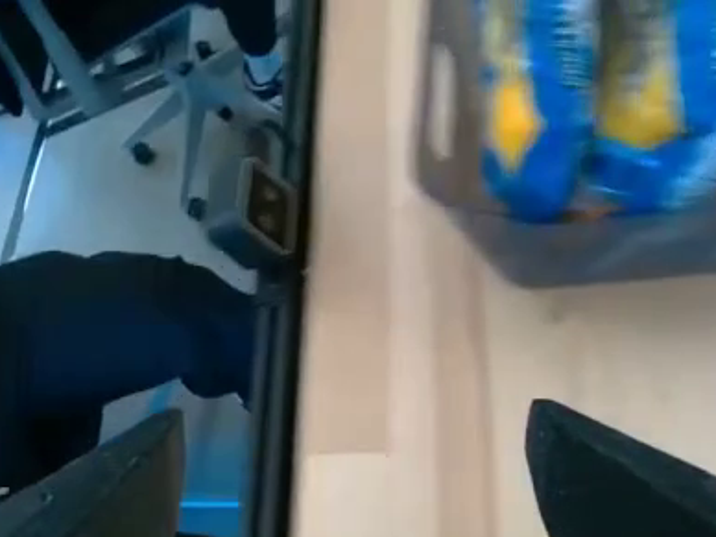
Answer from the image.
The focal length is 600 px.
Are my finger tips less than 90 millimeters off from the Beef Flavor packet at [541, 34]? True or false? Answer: False.
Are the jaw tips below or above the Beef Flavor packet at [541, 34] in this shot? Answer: Below.
